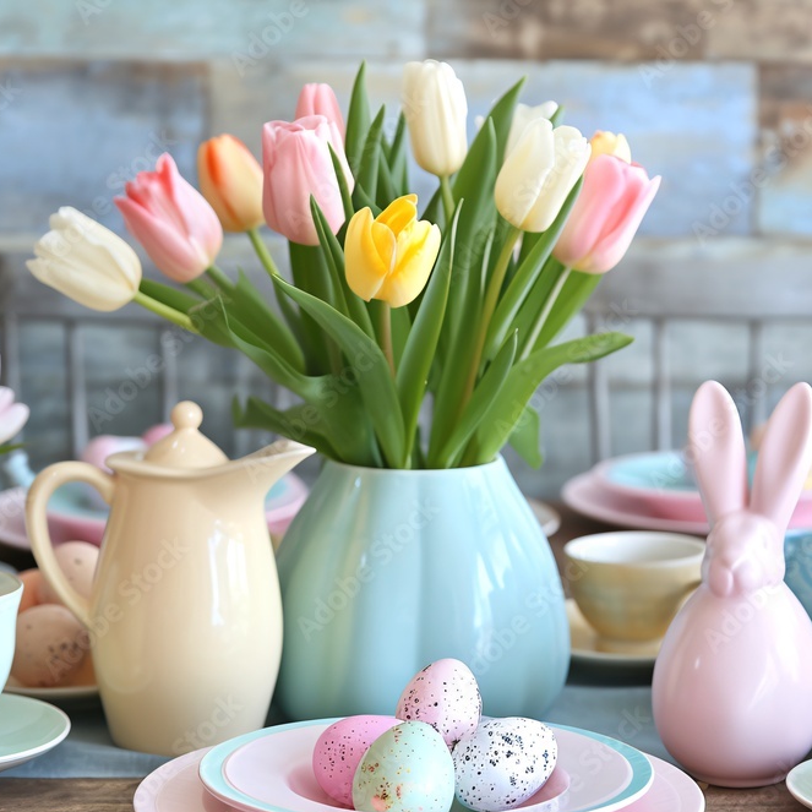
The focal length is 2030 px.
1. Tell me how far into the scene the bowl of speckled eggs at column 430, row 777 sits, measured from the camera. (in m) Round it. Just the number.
0.92
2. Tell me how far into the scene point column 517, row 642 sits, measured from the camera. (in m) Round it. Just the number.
1.11
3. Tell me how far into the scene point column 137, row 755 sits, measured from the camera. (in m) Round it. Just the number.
1.09
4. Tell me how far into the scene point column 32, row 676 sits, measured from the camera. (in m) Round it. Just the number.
1.18
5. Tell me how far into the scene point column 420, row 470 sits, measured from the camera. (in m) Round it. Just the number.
1.12
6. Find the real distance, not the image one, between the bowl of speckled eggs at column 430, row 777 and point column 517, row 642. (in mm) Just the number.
207
